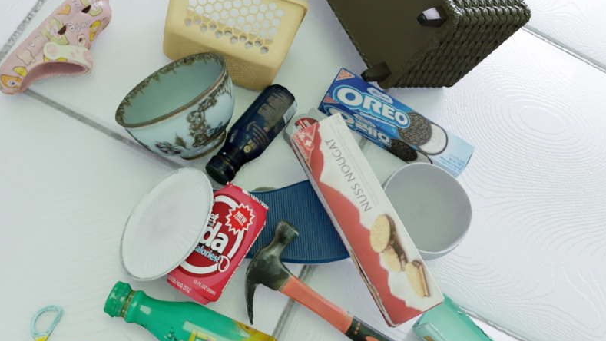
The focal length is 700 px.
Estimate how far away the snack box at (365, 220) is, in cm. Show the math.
Edges: (314, 122), (419, 316)
Real size ≈ 27.6 cm
Size in pixels = √((419 − 314)² + (316 − 122)²) = 221 px
Distance = focal length × real size / size in pixels = 700 × 27.6 / 221 = 87.4 cm
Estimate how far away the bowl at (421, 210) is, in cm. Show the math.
Edges: (404, 165), (452, 250)
Real size ≈ 13.5 cm
Size in pixels = √((452 − 404)² + (250 − 165)²) = 98 px
Distance = focal length × real size / size in pixels = 700 × 13.5 / 98 = 96.4 cm
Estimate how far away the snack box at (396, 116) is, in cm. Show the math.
Edges: (328, 87), (464, 169)
Real size ≈ 23.0 cm
Size in pixels = √((464 − 328)² + (169 − 87)²) = 159 px
Distance = focal length × real size / size in pixels = 700 × 23.0 / 159 = 101.3 cm
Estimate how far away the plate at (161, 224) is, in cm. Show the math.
Edges: (207, 176), (127, 273)
Real size ≈ 15.6 cm
Size in pixels = √((207 − 127)² + (273 − 176)²) = 126 px
Distance = focal length × real size / size in pixels = 700 × 15.6 / 126 = 86.7 cm
